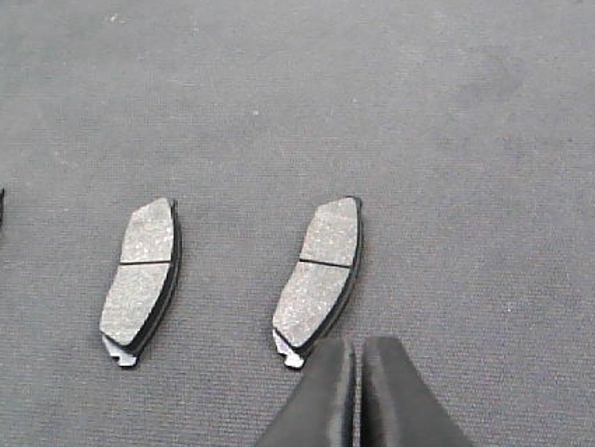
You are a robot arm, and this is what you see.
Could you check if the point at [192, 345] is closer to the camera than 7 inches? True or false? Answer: false
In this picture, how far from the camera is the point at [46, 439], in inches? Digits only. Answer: 15.3
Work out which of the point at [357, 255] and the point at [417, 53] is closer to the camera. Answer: point at [357, 255]
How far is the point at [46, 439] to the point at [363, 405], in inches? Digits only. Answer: 13.0
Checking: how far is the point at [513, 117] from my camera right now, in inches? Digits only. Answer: 17.9
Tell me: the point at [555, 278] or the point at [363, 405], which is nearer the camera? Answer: point at [363, 405]
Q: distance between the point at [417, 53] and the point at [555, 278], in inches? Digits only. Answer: 8.3
